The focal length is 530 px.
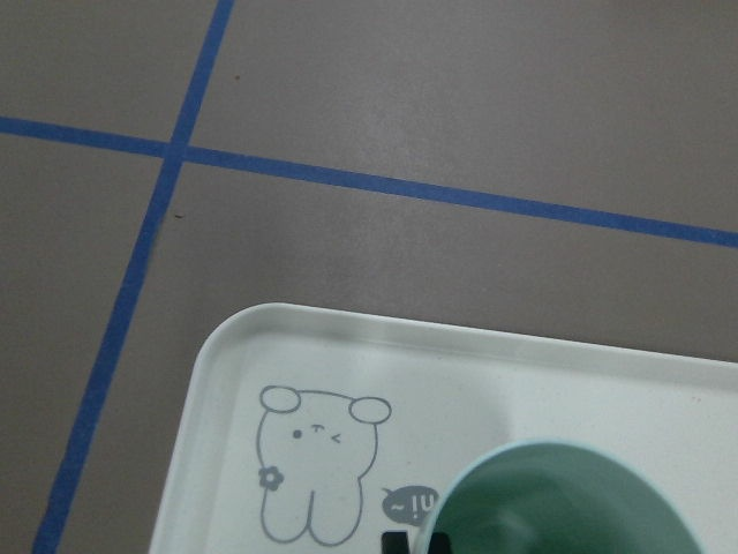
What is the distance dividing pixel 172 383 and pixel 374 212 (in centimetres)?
13.3

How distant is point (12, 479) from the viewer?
8.71 inches

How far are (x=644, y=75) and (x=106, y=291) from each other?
0.353 m

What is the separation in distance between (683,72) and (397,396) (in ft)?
0.980

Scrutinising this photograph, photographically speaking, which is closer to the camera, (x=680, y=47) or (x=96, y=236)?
(x=96, y=236)

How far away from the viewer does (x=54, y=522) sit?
0.217 meters

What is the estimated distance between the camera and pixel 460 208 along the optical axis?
298mm

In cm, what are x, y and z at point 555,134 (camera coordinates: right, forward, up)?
(11.4, 32.5, 8.6)

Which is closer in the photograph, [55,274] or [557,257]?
[55,274]

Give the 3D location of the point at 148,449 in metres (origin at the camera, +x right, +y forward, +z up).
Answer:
(-0.096, 0.232, -0.076)

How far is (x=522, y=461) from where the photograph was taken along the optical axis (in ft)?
0.619

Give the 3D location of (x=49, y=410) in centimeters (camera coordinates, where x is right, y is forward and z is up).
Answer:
(-14.1, 23.4, -5.9)

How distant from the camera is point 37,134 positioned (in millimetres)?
285

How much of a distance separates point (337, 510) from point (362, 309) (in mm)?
93

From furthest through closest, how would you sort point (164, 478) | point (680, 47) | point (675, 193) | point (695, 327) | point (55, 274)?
point (680, 47), point (675, 193), point (695, 327), point (55, 274), point (164, 478)

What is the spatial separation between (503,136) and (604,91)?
83 mm

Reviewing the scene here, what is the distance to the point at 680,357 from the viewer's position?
26.8 centimetres

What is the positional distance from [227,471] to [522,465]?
0.123m

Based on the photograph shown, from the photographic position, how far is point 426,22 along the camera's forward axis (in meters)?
0.349

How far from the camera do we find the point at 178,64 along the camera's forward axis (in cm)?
31.4

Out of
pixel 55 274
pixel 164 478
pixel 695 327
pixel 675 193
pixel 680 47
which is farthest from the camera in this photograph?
pixel 680 47

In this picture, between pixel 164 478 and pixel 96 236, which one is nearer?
pixel 164 478

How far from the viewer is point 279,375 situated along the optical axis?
0.247 meters
